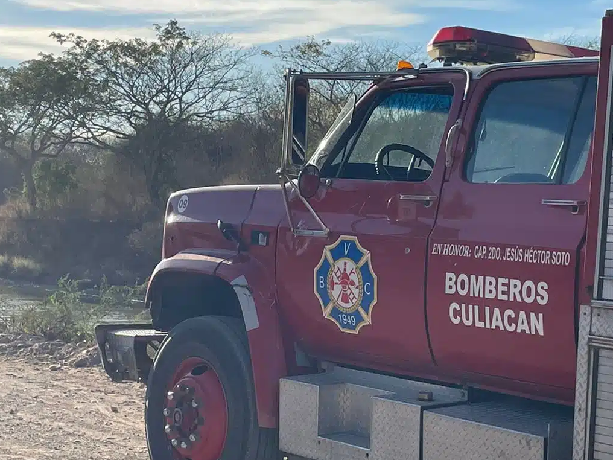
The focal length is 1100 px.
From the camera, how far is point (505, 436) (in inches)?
184

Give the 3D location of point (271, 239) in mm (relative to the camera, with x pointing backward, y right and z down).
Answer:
(-6066, -190, 55)

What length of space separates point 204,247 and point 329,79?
1.33m

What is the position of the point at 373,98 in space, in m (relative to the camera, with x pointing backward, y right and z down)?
(-5.92, 0.36, -0.70)

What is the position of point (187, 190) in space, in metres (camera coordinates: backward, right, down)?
(-6.76, -0.72, -0.24)

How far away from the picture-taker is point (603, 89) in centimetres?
434

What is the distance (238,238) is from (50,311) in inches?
377

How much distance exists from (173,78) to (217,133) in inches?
104

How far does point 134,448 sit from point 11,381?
2.91m

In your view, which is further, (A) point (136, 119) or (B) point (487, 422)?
(A) point (136, 119)

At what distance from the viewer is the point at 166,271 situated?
6498 millimetres

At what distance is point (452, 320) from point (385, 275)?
461 millimetres

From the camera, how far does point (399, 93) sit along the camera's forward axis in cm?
579

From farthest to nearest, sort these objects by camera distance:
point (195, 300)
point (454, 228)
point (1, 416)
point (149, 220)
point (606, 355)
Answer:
point (149, 220) → point (1, 416) → point (195, 300) → point (454, 228) → point (606, 355)

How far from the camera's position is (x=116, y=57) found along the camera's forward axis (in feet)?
132

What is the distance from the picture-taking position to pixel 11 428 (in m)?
8.07

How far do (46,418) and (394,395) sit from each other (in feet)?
13.0

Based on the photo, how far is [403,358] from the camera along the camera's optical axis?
5395 millimetres

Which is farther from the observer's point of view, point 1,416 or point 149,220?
point 149,220

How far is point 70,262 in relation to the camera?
1525 inches

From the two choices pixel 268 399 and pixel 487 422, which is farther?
pixel 268 399

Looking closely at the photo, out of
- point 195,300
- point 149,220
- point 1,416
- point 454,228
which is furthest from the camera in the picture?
point 149,220

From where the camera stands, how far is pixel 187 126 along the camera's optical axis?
39754 millimetres
